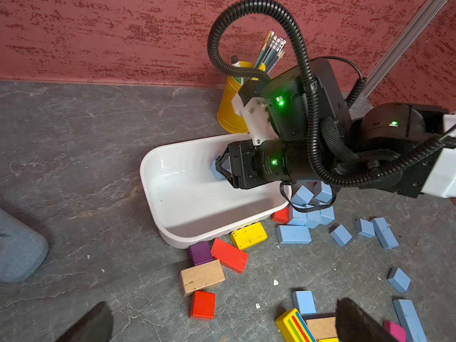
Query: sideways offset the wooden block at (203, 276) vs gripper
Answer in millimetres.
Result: It comes to 29 millimetres to the left.
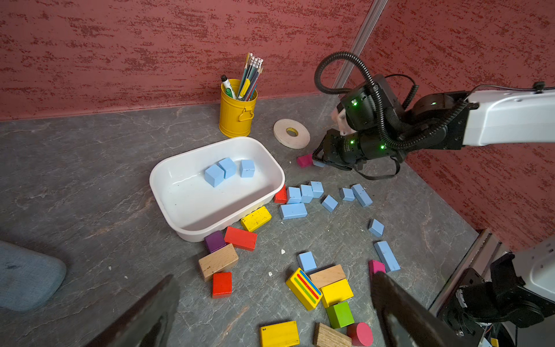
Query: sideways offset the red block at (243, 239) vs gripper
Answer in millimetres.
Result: It comes to 60 millimetres to the left.
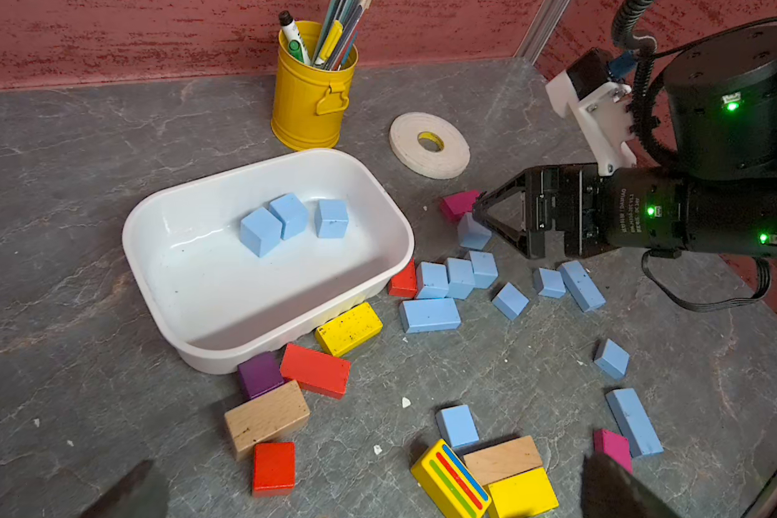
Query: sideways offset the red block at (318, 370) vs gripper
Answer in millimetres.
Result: It comes to 49 millimetres to the left.
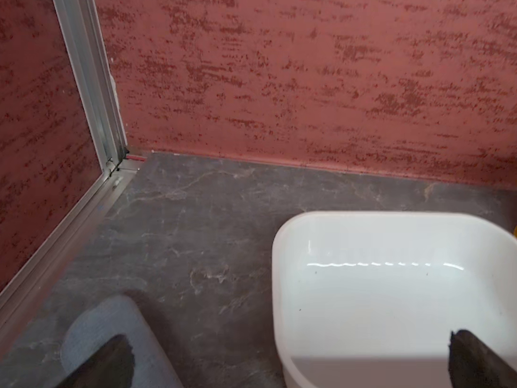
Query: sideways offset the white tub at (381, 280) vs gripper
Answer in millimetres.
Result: It comes to 97 millimetres to the right.
